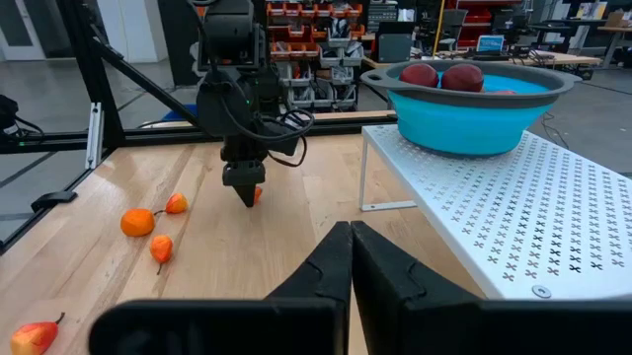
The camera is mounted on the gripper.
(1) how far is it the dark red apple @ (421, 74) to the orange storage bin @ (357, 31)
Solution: 216.5 centimeters
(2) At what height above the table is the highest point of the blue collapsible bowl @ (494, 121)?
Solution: 22.0 centimeters
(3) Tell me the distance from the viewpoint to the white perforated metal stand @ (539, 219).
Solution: 25.8 centimeters
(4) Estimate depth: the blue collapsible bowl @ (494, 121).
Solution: 31.0 centimeters
